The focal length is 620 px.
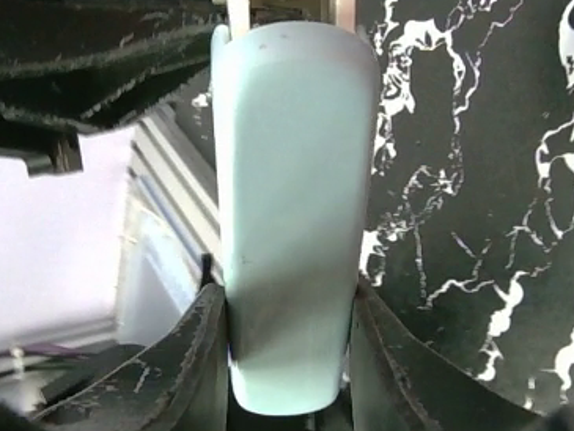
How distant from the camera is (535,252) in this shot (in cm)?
24.7

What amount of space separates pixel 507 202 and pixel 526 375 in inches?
2.93

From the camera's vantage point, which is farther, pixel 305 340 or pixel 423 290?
pixel 423 290

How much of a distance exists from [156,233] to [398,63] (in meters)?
0.342

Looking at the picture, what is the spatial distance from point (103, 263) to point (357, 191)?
602 millimetres

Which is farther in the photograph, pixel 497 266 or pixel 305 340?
pixel 497 266

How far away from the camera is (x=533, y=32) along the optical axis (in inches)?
9.29

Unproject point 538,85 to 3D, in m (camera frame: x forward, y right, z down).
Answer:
(0.237, 0.098, -0.050)

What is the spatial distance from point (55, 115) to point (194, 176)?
313mm

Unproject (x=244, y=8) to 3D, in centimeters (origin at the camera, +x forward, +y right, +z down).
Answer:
(10.5, -0.7, -3.5)

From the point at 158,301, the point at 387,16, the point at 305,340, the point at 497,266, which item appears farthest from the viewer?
the point at 158,301

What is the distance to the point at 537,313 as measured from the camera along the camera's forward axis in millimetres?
250

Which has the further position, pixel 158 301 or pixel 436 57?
pixel 158 301

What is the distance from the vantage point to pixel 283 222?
11.8 centimetres

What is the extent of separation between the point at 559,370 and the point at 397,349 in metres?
0.179

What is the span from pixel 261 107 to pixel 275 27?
0.043ft

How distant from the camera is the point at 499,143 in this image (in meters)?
0.256

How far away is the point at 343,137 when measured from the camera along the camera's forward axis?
0.108 meters

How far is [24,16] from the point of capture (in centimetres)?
15.2

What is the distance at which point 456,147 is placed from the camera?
0.274 m

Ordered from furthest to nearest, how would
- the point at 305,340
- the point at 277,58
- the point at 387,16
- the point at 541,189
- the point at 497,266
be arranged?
the point at 387,16 > the point at 497,266 > the point at 541,189 > the point at 305,340 > the point at 277,58

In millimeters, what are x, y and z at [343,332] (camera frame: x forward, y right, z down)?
(108, 10, 21)

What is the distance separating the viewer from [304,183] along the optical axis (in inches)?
4.44
